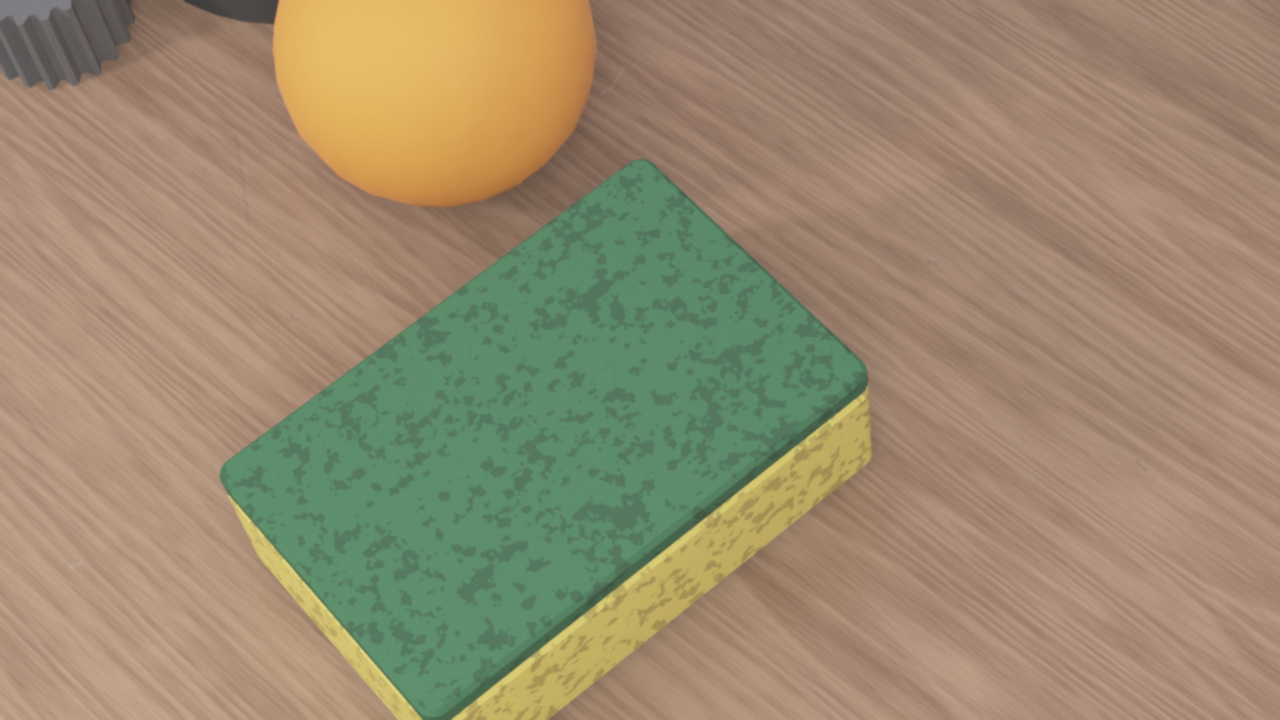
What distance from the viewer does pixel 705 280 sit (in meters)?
0.52

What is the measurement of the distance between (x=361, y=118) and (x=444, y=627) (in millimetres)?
109

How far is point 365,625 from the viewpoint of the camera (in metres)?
0.49

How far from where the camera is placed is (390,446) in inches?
19.95

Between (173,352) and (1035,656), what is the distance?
19.1cm

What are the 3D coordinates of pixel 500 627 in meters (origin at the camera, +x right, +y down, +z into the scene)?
(-0.025, 0.048, 0.486)

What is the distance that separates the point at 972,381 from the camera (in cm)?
54.2

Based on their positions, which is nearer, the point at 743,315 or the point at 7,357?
the point at 743,315

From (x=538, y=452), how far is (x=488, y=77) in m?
0.08

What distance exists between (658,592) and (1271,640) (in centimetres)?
11.6

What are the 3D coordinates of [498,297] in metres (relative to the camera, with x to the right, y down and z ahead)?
(-0.027, -0.012, 0.521)

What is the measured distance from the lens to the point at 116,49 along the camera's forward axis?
60.3 cm

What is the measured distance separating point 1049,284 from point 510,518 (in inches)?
5.09

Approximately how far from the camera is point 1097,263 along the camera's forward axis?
553 millimetres

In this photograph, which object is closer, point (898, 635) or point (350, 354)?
point (898, 635)

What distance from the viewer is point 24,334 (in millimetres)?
570

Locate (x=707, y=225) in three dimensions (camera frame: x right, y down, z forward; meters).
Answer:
(0.013, -0.026, 0.525)

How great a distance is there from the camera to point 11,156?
59.5 cm

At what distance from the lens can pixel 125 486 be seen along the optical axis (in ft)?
1.80

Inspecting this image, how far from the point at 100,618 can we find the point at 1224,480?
224mm
